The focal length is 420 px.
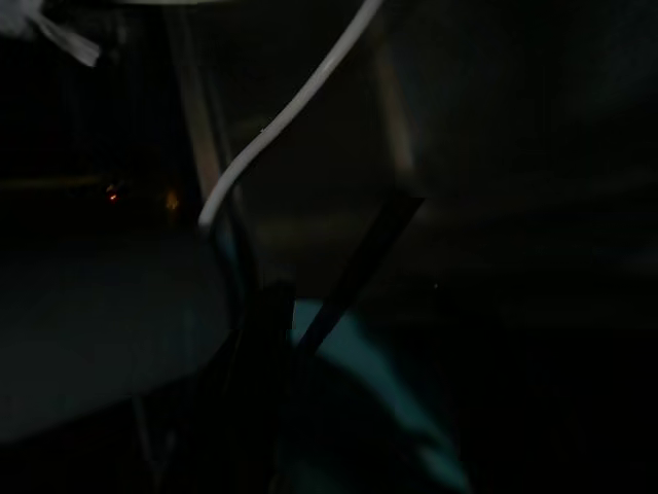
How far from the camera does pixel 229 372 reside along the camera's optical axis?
71 millimetres

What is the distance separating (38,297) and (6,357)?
0.108 ft

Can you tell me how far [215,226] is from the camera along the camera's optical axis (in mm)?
308

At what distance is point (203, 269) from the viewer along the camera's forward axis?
28.6 cm

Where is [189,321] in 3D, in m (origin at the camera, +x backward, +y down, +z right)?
(-0.267, 0.049, -0.092)

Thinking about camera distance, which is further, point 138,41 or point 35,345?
point 138,41

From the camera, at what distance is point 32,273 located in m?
0.235

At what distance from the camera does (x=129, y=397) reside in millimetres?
251

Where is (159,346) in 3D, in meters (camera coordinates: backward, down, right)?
(-0.255, 0.062, -0.106)

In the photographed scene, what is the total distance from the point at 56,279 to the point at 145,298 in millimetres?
49

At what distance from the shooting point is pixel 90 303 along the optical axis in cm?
23.9

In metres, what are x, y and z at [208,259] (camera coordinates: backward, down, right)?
(-0.292, 0.010, -0.087)

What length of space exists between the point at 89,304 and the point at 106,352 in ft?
0.096

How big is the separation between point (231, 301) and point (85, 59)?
23.6 centimetres

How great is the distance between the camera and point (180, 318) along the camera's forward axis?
0.265 meters

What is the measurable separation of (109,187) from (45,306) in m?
0.120

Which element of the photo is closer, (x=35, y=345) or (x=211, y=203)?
(x=35, y=345)

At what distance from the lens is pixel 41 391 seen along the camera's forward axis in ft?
0.720

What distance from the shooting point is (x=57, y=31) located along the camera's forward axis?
0.318 metres

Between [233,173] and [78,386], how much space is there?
0.161 m

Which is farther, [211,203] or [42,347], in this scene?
[211,203]
